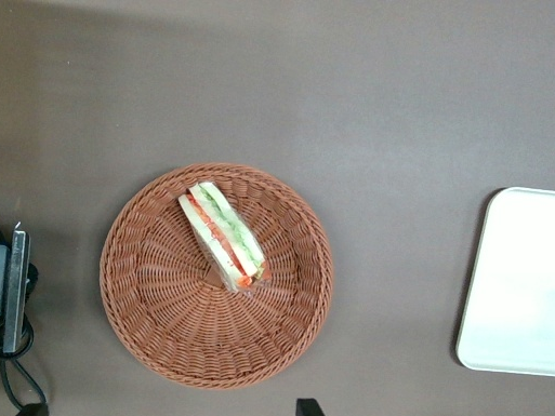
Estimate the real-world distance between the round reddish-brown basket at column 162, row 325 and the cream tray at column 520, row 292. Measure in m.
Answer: Roughly 0.511 m.
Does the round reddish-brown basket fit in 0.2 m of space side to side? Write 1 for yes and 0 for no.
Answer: 0
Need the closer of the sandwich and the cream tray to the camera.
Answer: The sandwich.
